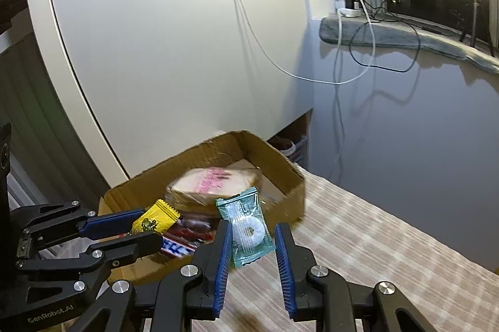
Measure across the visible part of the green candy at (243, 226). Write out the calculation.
Physical span ≈ 4.0 cm
Edge pixels: (234, 196), (255, 261)
Apparent span = √((255 − 234)² + (261 − 196)²) = 68 px
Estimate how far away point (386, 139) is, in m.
0.602
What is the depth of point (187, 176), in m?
0.294
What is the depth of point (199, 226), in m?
0.264
